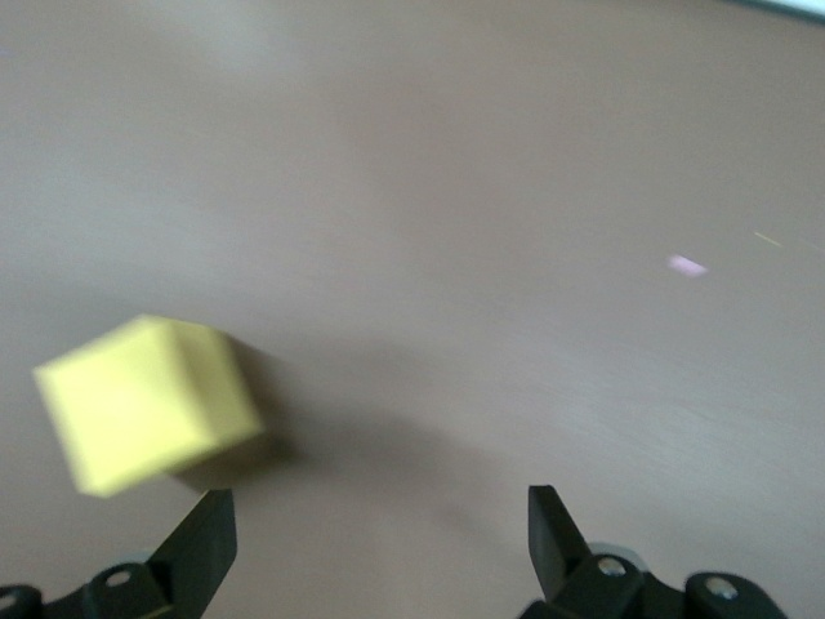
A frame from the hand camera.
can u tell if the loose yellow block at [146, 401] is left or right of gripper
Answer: left
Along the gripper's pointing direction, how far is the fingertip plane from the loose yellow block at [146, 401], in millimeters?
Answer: 60
